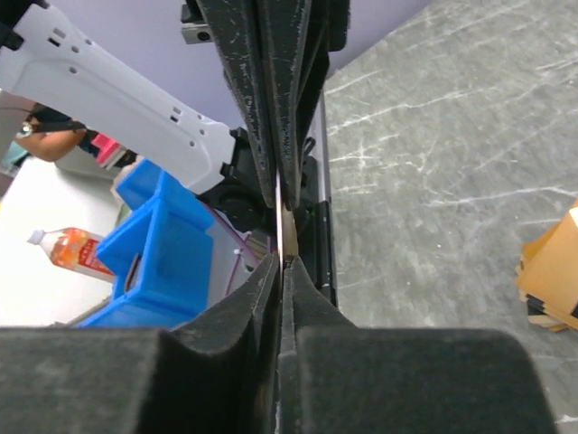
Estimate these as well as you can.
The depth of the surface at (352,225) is 18 inches.
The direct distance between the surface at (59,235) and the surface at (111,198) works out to 87 inches.
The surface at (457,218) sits 14 inches from the camera.
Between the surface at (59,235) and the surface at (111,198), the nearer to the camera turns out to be the surface at (59,235).
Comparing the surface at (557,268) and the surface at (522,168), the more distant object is the surface at (522,168).
